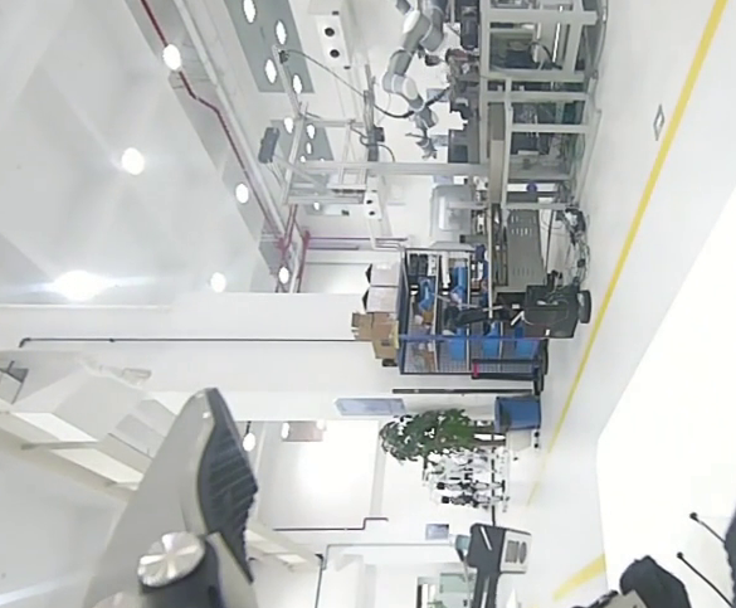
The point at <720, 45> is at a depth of 191 cm.
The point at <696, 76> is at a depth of 211 cm.
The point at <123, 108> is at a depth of 1066 cm.
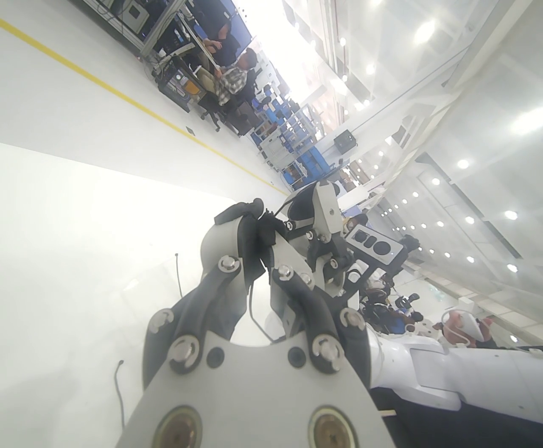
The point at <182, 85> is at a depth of 251 cm.
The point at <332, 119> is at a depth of 665 cm.
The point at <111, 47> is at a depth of 205 cm.
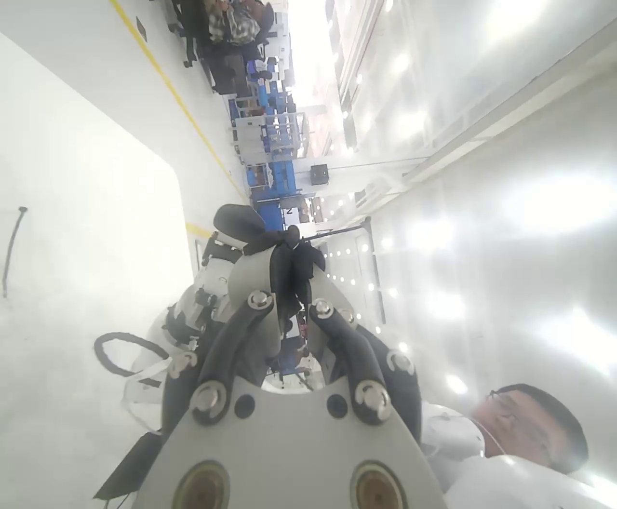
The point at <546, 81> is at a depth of 359 cm.
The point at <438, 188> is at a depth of 669 cm.
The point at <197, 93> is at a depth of 305 cm.
